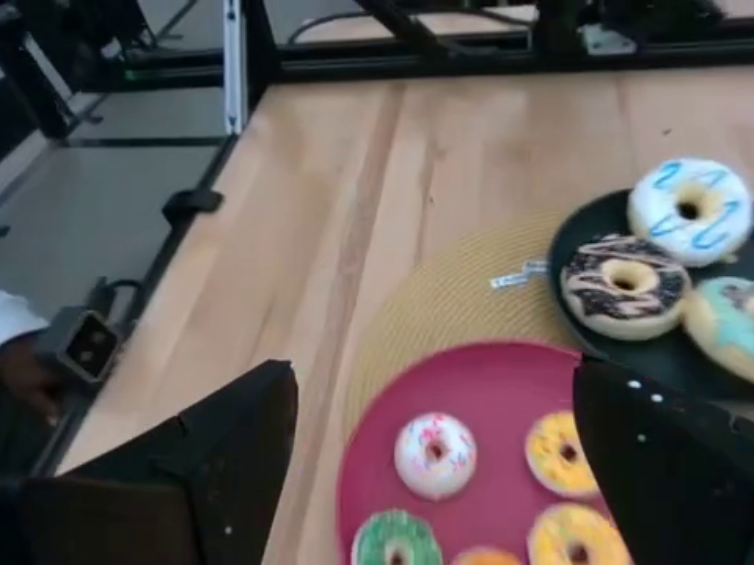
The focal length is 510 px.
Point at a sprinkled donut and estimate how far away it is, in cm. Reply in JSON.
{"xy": [625, 283], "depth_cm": 35.7}
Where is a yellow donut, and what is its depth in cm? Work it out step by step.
Position in the image: (556, 455)
Endpoints: (543, 418), (569, 495)
Span in the image = √((569 − 543)² + (495 − 418)²) = 81 px
Physical span ≈ 4.4 cm
Distance from the camera = focal length × physical span ÷ span in the image = 510 × 4.4 ÷ 81 = 27.7 cm
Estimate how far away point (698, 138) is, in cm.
48.4
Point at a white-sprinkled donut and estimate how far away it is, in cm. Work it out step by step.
Position in the image: (691, 206)
Endpoints: (644, 178), (744, 240)
Span in the image = √((744 − 644)² + (240 − 178)²) = 118 px
Physical span ≈ 8.0 cm
Distance from the camera = focal length × physical span ÷ span in the image = 510 × 8.0 ÷ 118 = 34.6 cm
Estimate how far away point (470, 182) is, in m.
0.487
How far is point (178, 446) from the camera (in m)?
0.065
